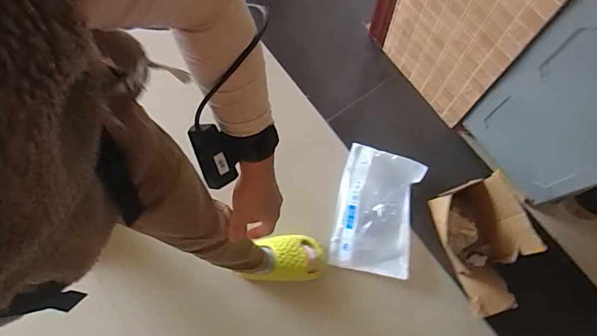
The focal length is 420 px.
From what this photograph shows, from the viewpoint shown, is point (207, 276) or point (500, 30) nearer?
point (500, 30)

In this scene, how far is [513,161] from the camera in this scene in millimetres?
1065

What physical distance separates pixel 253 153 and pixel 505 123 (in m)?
0.784

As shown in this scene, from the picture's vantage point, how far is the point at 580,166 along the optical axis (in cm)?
88.2

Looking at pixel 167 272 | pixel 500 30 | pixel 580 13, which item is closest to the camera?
pixel 580 13

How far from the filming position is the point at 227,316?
3.918 feet

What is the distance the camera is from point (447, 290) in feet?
3.572

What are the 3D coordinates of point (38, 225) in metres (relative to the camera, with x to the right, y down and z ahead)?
(-0.152, 0.034, 0.247)

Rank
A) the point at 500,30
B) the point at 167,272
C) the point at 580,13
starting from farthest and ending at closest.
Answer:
the point at 167,272, the point at 500,30, the point at 580,13

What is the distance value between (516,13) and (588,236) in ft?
2.216

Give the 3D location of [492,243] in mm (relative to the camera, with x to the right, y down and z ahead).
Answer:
(487, 189, 1061)

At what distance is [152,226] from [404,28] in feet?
2.734

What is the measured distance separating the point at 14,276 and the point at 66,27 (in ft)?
0.660

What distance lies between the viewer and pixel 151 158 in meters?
0.528

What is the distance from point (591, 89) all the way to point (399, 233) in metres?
0.547

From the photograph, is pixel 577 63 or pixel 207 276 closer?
pixel 577 63

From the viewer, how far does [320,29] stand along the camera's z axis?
1.329 m

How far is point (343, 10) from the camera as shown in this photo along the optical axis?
1.343 meters

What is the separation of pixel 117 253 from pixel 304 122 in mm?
646

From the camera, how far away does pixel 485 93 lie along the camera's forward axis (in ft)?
3.340

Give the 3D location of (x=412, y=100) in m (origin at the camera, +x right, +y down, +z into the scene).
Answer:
(0.329, -0.196, 1.223)

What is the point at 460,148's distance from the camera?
1171 mm

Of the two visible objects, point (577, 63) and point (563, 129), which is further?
point (563, 129)
